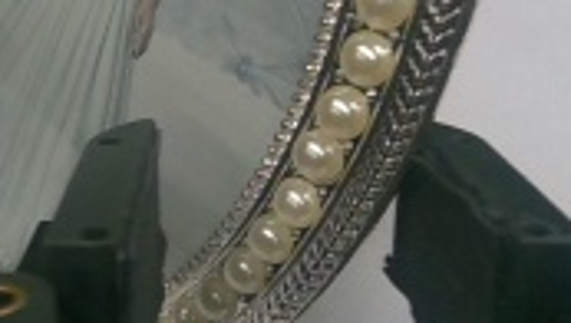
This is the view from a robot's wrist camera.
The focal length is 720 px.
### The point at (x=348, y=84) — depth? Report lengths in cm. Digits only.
9.8

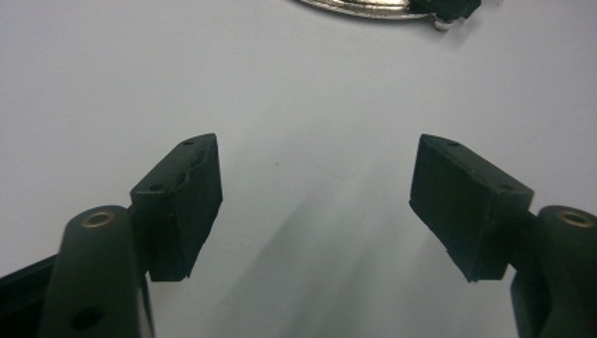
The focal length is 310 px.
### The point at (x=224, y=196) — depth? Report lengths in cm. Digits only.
13.9

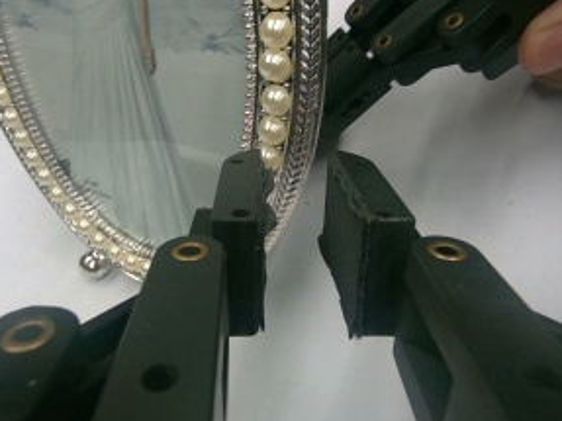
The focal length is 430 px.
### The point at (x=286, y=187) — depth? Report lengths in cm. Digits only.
10.2

